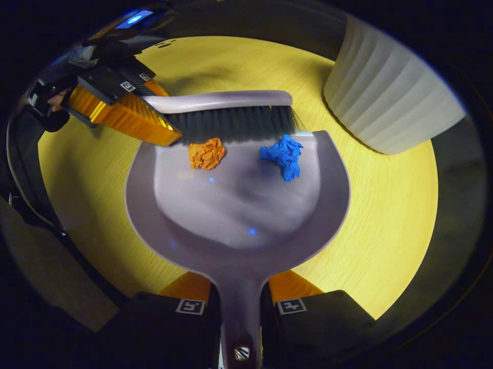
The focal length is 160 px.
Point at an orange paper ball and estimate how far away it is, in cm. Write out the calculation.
Position in the image: (207, 153)
Edges: (189, 159), (225, 150)
Size in pixels = √((225 − 189)² + (159 − 150)²) = 37 px
Actual size ≈ 4.1 cm
Distance = focal length × actual size ÷ size in pixels = 160 × 4.1 ÷ 37 = 17.7 cm
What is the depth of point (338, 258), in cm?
16.2
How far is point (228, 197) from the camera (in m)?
0.171
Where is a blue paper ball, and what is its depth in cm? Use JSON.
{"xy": [285, 154], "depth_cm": 16.7}
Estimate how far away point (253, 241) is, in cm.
15.3
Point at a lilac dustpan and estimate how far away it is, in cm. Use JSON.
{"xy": [238, 205], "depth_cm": 16.9}
